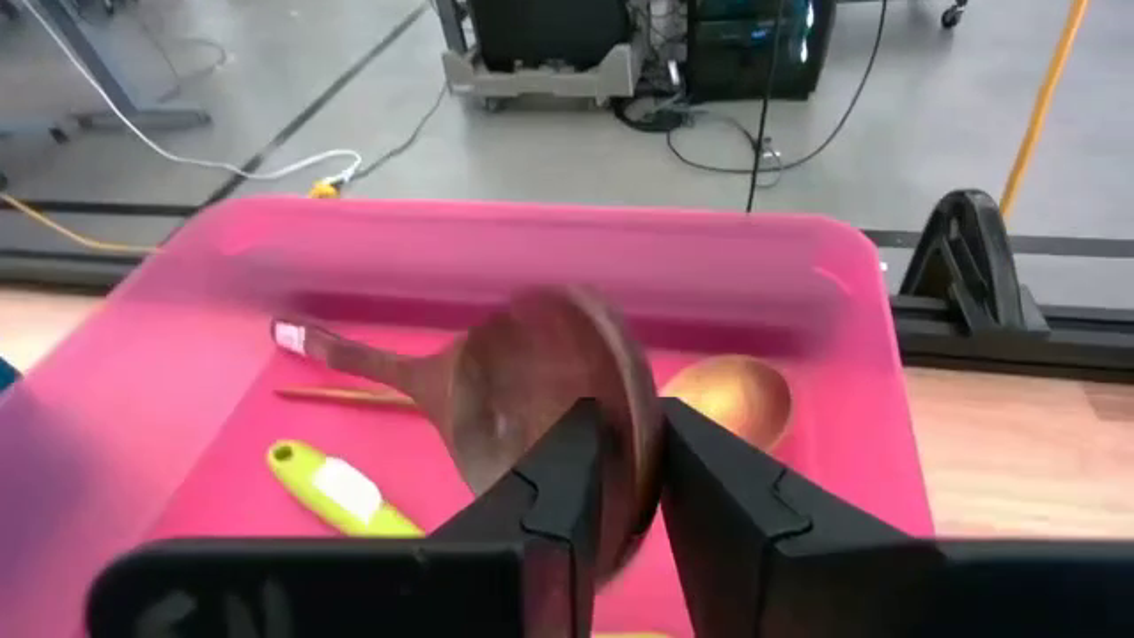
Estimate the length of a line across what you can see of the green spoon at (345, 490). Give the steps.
Physical span ≈ 2.0 cm
Opposite edges: (323, 519), (360, 472)
Span in pixels = √((360 − 323)² + (519 − 472)²) = 60 px
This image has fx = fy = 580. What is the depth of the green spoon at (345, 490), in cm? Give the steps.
Depth = focal length × physical span ÷ span in pixels = 580 × 2.0 ÷ 60 = 19.3 cm
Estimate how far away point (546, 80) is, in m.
2.162
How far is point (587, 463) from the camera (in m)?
0.078
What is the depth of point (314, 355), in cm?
24.3
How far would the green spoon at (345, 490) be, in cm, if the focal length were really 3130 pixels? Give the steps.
Depth = focal length × physical span ÷ span in pixels = 3130 × 2.0 ÷ 60 = 104.3 cm
